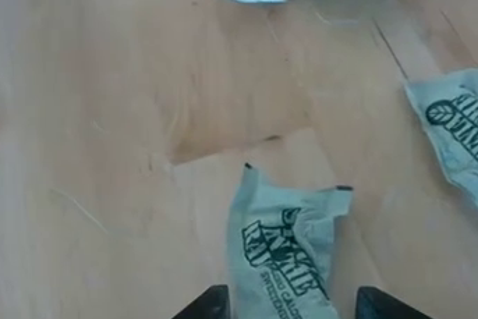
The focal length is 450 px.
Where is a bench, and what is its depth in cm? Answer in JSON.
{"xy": [13, 181], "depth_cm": 13.1}
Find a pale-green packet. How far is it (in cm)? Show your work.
Position in the image: (289, 262)
Edge pixels: (229, 273), (331, 269)
Span in the image = √((331 − 229)² + (273 − 269)²) = 102 px
Real span ≈ 2.5 cm
Depth = focal length × real span / span in the image = 450 × 2.5 / 102 = 11.0 cm
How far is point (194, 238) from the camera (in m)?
0.121
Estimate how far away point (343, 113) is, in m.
0.135
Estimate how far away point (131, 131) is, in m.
0.136
